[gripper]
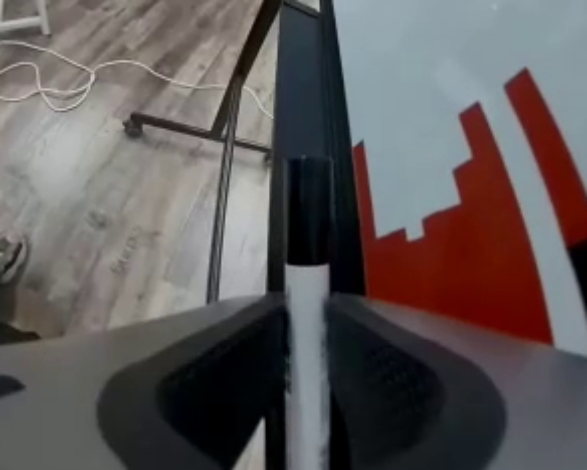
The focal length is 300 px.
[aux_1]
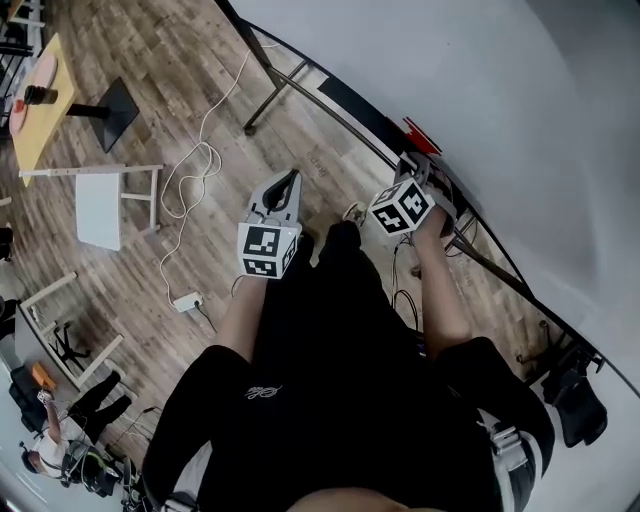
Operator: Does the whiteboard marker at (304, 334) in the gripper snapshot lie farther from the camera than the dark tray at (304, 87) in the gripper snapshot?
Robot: nope
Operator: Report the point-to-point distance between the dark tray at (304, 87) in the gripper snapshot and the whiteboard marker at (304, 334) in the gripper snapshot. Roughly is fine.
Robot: 0.16 m
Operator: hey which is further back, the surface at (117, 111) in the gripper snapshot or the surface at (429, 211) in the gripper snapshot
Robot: the surface at (117, 111) in the gripper snapshot
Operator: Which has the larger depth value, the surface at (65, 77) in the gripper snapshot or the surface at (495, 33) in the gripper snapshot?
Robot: the surface at (65, 77) in the gripper snapshot
